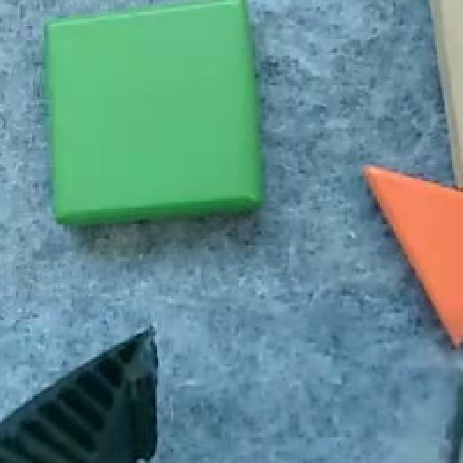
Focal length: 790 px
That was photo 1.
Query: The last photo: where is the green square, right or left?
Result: left
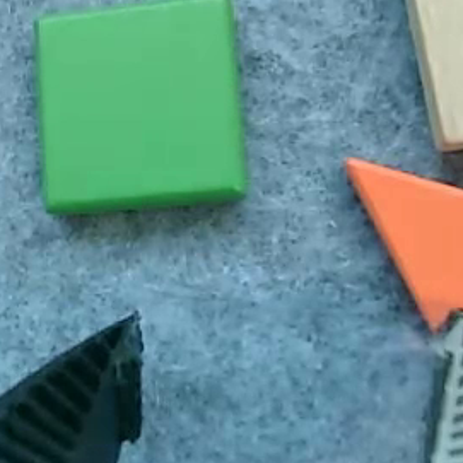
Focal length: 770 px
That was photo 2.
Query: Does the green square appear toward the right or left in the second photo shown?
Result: left
